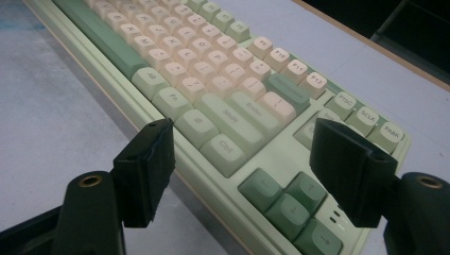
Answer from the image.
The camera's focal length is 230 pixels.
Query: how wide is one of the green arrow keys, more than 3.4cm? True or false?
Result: False.
